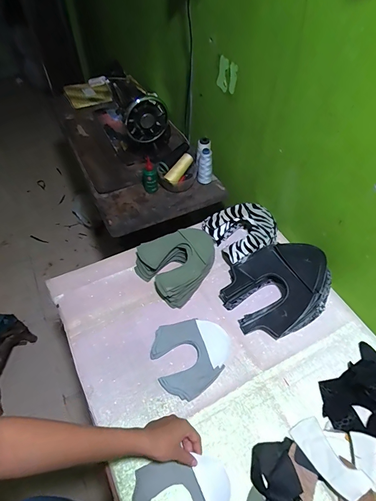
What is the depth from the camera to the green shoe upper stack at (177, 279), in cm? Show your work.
Opposite edges: (211, 237), (157, 293)
Real size parallel to the image plane: about 19.1 cm
Size in the image = sqrt((211 - 157)^2 + (293 - 237)^2) = 78 px
Focal length: about 310 px
Depth = focal length * real size / size in the image = 310 * 19.1 / 78 = 75.9 cm
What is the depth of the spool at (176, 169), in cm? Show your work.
Opposite edges: (191, 155), (168, 182)
Real size parallel to the image plane: about 10.8 cm
Size in the image = sqrt((191 - 168)^2 + (182 - 155)^2) = 35 px
Depth = focal length * real size / size in the image = 310 * 10.8 / 35 = 95.7 cm
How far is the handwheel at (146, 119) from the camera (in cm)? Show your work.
Opposite edges: (146, 95), (146, 143)
Real size parallel to the image plane: about 14.4 cm
Size in the image = 143 - 95 = 48 px
Depth = focal length * real size / size in the image = 310 * 14.4 / 48 = 93.0 cm
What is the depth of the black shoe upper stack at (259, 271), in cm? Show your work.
Opposite edges: (220, 290), (330, 290)
Real size parallel to the image plane: about 24.9 cm
Size in the image = 330 - 220 = 110 px
Depth = focal length * real size / size in the image = 310 * 24.9 / 110 = 70.2 cm
